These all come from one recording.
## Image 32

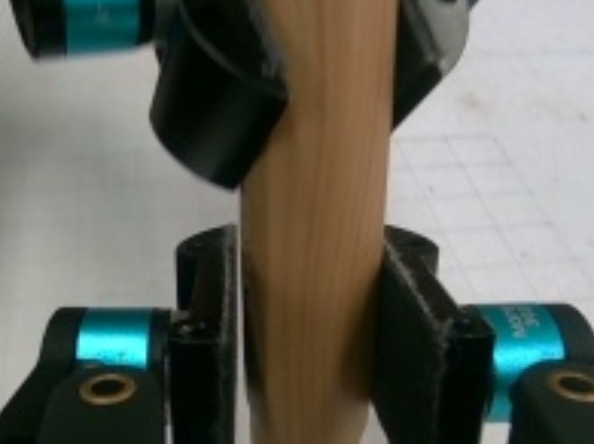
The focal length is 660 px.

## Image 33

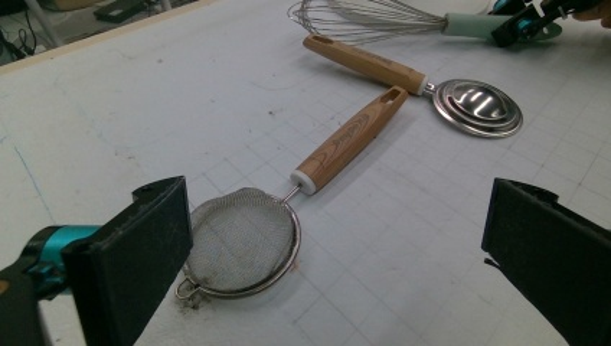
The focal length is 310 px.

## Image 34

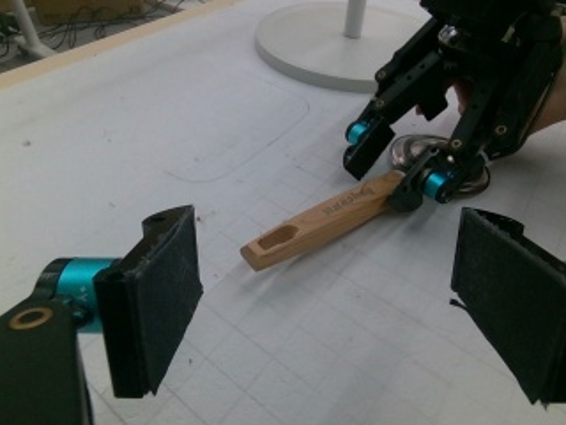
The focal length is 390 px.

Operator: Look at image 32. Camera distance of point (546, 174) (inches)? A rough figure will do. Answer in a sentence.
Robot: The camera is 12 inches from point (546, 174).
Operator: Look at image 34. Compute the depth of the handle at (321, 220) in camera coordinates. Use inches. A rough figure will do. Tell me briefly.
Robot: Maybe 8 inches.
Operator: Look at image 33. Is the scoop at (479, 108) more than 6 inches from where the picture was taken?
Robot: Yes.
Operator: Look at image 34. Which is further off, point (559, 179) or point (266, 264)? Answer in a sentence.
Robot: Point (559, 179) is further.
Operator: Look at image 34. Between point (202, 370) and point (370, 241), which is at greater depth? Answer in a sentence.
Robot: The farther one is point (370, 241).
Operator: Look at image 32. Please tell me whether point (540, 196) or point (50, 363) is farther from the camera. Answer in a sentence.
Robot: Point (540, 196), it's more distant.
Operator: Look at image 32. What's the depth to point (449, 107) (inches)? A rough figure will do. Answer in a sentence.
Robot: Its depth is about 13 inches.
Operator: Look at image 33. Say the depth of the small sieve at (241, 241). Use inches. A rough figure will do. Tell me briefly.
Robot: Estimated at 7 inches.
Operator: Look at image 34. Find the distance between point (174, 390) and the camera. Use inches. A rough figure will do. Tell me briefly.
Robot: Maybe 7 inches.
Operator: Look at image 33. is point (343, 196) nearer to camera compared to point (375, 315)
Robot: No.
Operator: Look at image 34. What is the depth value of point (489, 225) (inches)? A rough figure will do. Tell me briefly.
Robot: About 3 inches from the camera.
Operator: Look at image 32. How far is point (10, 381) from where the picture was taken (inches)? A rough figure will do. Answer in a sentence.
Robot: The depth is 8 inches.
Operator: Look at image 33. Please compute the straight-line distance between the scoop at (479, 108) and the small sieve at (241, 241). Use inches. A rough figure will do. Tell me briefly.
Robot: Approximately 8 inches.
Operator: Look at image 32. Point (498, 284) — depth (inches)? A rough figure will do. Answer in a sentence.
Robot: The camera is 10 inches from point (498, 284).
